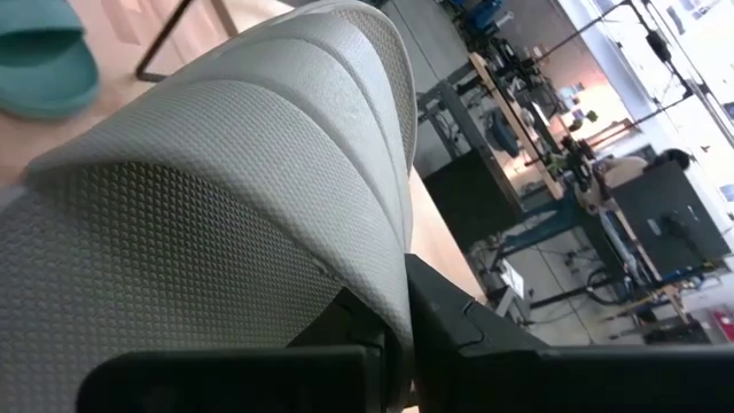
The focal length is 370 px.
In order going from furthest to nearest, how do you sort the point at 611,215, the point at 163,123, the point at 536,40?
1. the point at 536,40
2. the point at 611,215
3. the point at 163,123

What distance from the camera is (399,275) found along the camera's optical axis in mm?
85

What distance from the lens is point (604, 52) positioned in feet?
12.666

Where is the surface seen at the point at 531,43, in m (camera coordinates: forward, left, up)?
(4.465, -1.990, 1.940)

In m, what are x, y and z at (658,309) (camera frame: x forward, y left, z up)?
(4.110, -3.255, -1.167)

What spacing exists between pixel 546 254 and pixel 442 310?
4.340m

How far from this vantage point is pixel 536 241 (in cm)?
312.3

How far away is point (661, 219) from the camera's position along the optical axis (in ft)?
8.466

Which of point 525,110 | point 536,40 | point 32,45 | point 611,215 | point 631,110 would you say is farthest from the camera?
point 536,40

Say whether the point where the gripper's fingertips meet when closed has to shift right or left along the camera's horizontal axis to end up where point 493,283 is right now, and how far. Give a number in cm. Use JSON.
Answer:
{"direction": "right", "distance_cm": 101.4}

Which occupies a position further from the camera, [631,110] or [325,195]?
[631,110]

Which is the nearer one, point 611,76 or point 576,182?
point 576,182

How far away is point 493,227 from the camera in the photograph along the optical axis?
267.0cm

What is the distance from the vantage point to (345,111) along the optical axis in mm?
96

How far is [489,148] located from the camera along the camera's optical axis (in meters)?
2.895

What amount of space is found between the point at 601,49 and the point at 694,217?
7.260 feet

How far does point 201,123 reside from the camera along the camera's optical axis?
0.225 ft

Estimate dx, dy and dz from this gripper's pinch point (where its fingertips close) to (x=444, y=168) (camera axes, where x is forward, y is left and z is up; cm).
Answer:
(264.3, -56.4, 28.5)

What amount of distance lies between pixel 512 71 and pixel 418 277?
3.453 meters

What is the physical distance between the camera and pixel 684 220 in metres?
2.517

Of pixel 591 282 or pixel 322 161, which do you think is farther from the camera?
pixel 591 282

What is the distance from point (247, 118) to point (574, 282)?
4458 mm

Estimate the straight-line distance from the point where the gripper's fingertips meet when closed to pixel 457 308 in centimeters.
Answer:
3.8

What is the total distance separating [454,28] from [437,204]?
3.242 meters

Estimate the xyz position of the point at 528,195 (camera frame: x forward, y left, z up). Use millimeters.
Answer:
(3105, -1348, 72)

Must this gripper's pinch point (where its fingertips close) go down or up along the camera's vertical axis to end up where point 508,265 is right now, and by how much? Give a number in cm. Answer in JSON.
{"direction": "down", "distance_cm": 50.9}

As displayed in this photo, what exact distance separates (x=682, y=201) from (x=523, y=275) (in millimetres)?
1299
